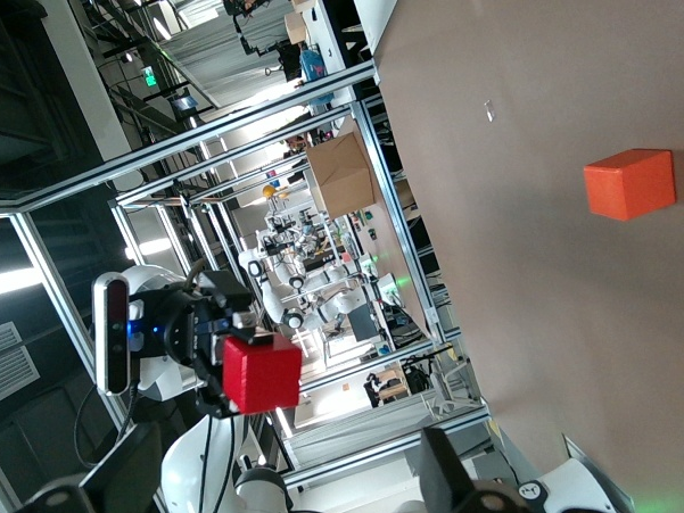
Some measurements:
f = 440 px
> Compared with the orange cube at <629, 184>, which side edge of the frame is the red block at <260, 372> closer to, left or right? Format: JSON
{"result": "left"}
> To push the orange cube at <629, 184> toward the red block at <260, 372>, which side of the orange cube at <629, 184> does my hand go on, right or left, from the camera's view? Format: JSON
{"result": "right"}
